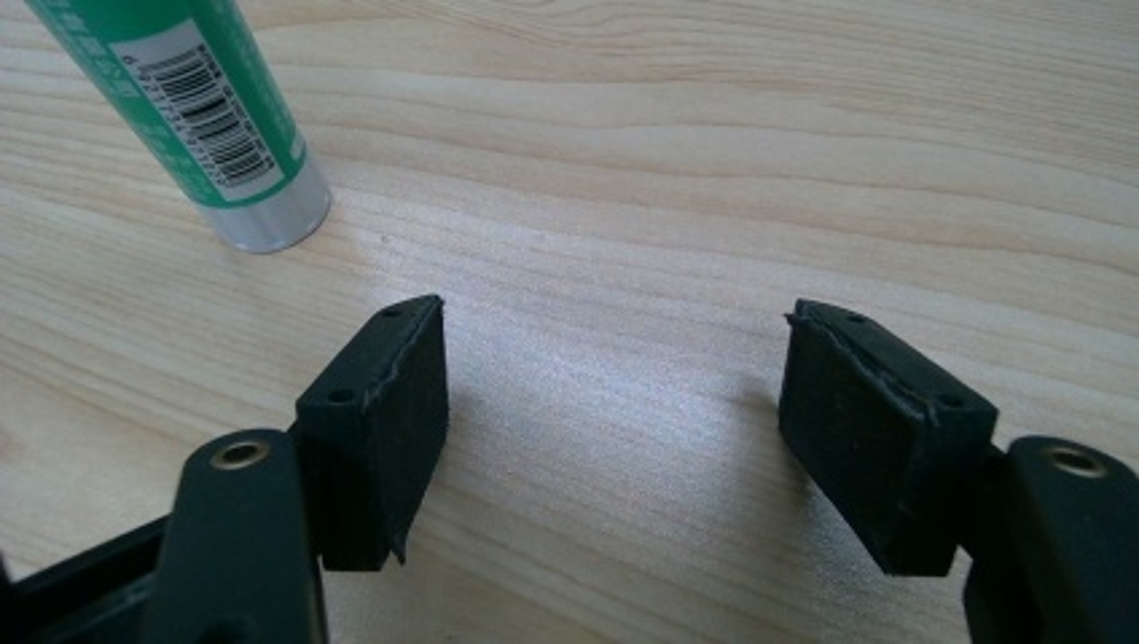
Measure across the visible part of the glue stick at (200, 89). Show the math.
Actual span: about 2.4 cm
Opposite edges: (142, 139), (255, 44)
Apparent span = sqrt((255 - 142)^2 + (139 - 44)^2) = 148 px
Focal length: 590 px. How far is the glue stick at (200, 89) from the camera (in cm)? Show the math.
Distance = focal length * actual span / apparent span = 590 * 2.4 / 148 = 9.6 cm
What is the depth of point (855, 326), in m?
0.08
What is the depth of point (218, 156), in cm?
10.0
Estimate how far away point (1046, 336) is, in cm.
11.6
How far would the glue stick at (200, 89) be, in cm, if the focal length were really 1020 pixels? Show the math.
Distance = focal length * actual span / apparent span = 1020 * 2.4 / 148 = 16.5 cm
